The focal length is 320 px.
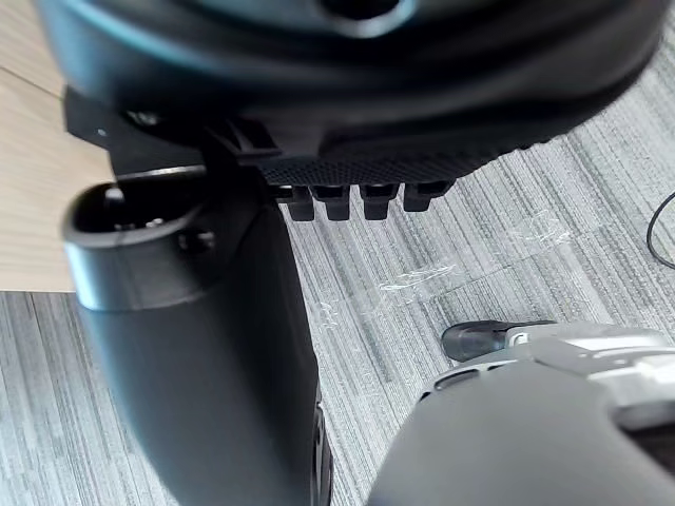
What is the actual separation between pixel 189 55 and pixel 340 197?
0.247ft

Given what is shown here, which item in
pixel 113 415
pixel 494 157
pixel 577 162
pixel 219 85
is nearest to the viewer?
pixel 219 85

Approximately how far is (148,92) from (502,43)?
0.046 m

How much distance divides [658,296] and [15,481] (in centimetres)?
164.6

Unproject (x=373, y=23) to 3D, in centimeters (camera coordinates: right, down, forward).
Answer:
(0.3, -2.7, 3.7)

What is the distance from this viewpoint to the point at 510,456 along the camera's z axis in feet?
0.505

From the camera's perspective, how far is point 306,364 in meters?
0.070

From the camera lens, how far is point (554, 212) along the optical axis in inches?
21.66

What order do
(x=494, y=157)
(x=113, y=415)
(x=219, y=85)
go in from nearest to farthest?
(x=219, y=85), (x=494, y=157), (x=113, y=415)

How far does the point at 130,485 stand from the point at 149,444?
1.020 meters

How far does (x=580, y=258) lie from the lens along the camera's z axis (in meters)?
0.534

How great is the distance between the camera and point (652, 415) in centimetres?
14.2

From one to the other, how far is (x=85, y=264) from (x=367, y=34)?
0.047m

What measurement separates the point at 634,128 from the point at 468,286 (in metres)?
0.374

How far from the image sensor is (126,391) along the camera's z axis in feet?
0.154

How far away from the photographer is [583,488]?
0.116m

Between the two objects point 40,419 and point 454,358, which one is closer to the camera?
point 454,358

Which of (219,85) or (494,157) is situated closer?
(219,85)

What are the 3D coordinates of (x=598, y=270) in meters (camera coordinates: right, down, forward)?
(0.421, 0.022, 0.525)

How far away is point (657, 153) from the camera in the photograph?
0.509 m

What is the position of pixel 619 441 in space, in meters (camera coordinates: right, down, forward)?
(0.117, 0.078, 0.133)

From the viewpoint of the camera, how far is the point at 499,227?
1.885 ft

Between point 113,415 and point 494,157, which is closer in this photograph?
point 494,157
